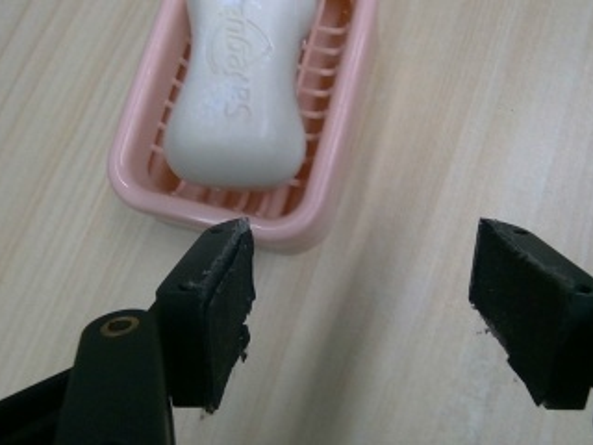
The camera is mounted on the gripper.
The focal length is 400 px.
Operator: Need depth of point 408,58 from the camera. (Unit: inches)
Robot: 7.1 in
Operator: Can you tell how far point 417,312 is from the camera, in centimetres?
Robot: 16.3 cm
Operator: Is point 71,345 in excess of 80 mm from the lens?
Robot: Yes
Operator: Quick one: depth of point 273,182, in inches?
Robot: 5.6 in
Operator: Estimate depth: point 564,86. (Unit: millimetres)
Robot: 170 mm
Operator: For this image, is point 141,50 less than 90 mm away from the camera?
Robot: No
